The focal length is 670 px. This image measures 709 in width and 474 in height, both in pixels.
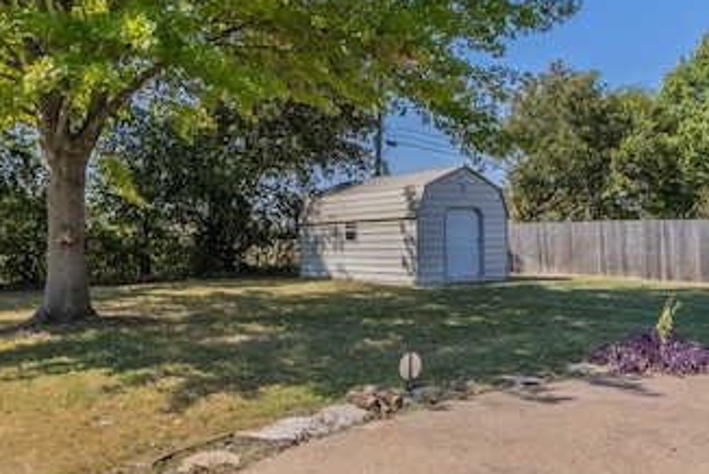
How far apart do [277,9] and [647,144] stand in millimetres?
18545

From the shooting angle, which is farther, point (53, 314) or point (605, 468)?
point (53, 314)

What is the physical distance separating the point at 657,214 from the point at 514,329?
17.3 meters

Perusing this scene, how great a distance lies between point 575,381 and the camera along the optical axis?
17.5 feet

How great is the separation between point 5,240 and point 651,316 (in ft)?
43.3

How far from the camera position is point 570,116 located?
2275 cm

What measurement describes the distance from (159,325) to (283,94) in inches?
134

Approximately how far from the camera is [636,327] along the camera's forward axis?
8085 millimetres

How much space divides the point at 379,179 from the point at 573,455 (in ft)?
43.6

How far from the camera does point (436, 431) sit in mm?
4110

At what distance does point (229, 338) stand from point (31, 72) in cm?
345

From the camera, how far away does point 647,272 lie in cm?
1574

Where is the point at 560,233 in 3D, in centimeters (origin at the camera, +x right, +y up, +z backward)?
(562, 9, -1770)

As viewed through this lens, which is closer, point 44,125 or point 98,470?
point 98,470

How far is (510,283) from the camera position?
14949mm

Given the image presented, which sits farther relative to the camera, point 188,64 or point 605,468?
point 188,64

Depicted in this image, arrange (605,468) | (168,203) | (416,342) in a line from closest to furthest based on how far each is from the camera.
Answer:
1. (605,468)
2. (416,342)
3. (168,203)

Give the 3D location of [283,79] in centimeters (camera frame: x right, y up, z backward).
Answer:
(-88, 203, -860)

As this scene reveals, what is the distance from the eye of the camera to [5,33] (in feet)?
21.8

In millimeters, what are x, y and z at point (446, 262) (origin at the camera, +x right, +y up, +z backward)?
(2139, -563, -14996)

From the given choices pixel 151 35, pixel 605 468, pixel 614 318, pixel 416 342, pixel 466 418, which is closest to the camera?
pixel 605 468

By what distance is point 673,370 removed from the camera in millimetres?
5546

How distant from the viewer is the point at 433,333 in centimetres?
793
